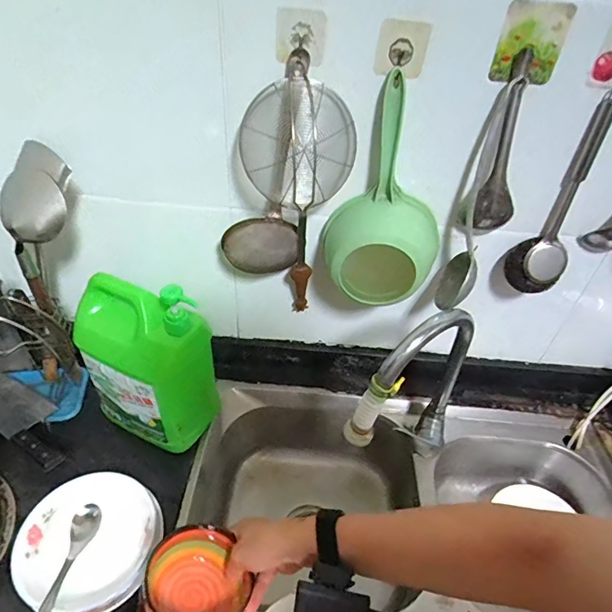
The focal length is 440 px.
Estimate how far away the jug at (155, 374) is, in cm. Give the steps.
Opposite edges: (173, 285), (173, 453)
Physical size ≈ 26.6 cm
Size in pixels = 453 − 285 = 168 px
Distance from the camera = focal length × physical size ÷ size in pixels = 440 × 26.6 ÷ 168 = 69.7 cm
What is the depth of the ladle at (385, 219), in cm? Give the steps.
Opposite edges: (405, 79), (326, 268)
Physical size ≈ 28.2 cm
Size in pixels = √((405 − 326)² + (268 − 79)²) = 205 px
Distance from the camera = focal length × physical size ÷ size in pixels = 440 × 28.2 ÷ 205 = 60.5 cm
